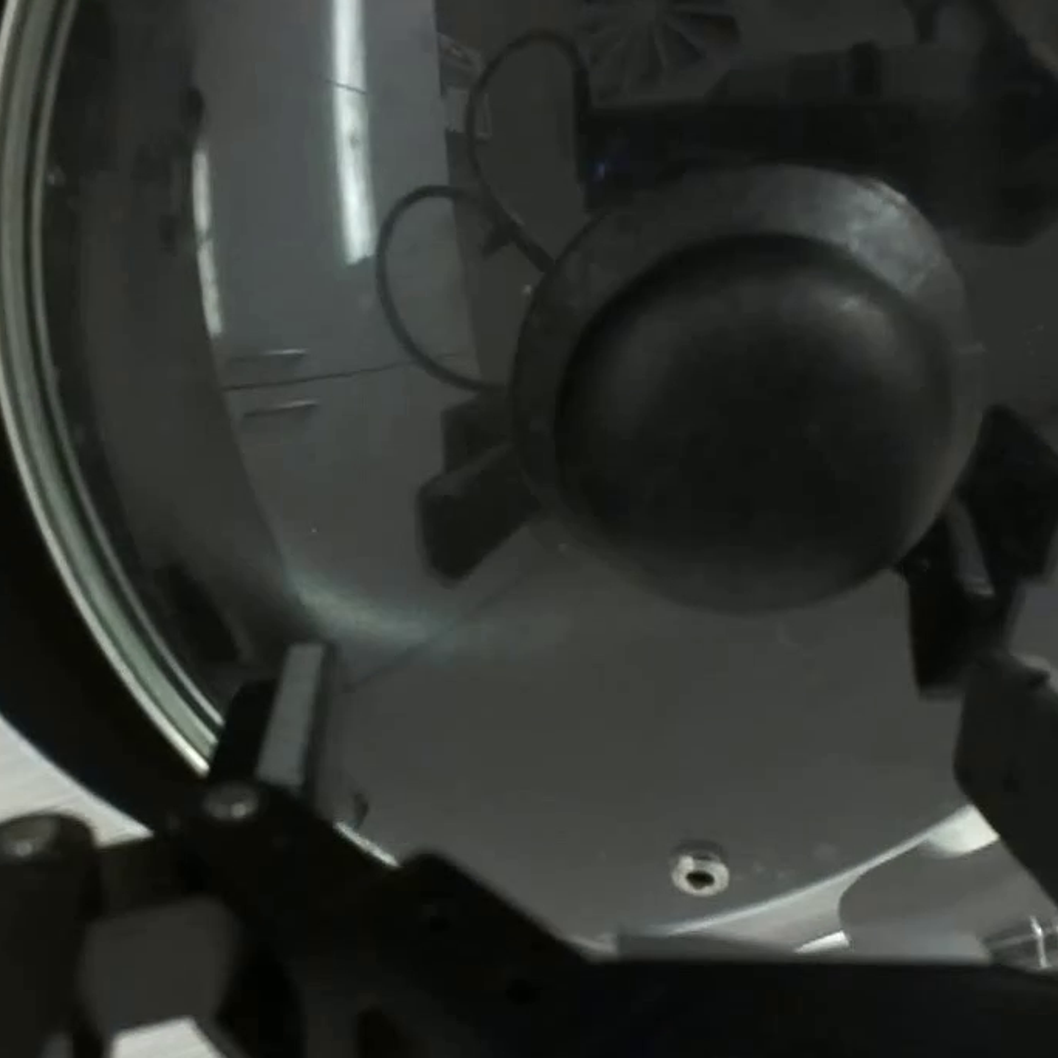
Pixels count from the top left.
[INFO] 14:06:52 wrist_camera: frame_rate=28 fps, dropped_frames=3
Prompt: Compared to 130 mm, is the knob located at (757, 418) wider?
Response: no

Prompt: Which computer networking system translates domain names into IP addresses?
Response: The Domain Name System (DNS)

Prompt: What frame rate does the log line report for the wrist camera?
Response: 28 fps

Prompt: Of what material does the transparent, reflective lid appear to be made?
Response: Clear glass

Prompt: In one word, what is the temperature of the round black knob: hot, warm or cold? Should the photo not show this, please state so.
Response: Unknown

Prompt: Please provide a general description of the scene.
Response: The photo is a dim close-up of a transparent, round lid with a large black knob, seen past the dark parts of a gripper. A small ring-shaped metal fitting is set near the lid's lower edge. Reflections on the lid's surface show pale panels with slim handles and bright strips of light.

